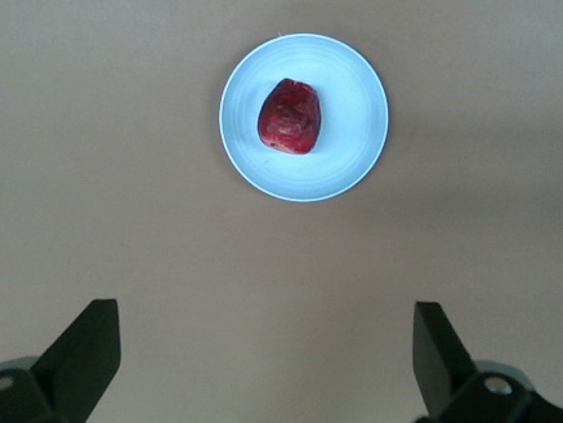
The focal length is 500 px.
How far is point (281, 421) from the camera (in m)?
0.670
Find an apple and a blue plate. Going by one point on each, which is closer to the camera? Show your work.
Apple: at (290, 118), depth: about 52.3 cm
Blue plate: at (344, 145), depth: about 60.6 cm
Comparison: 52.3 < 60.6
Closer: apple
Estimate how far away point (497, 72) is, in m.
0.606
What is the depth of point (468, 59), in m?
0.604
